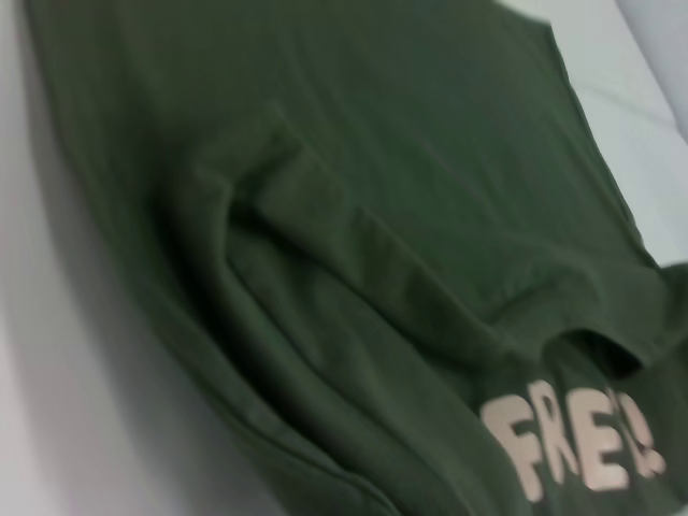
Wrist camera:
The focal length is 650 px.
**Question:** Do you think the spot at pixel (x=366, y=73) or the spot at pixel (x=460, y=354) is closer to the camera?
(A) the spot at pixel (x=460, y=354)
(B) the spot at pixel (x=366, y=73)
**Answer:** (A) the spot at pixel (x=460, y=354)

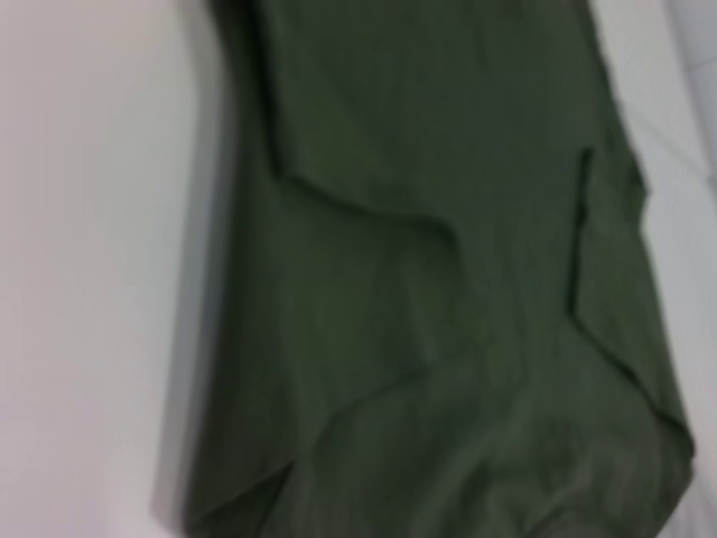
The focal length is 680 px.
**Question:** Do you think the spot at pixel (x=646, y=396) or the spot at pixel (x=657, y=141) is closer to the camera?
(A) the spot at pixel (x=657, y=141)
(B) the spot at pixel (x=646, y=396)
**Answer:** (B) the spot at pixel (x=646, y=396)

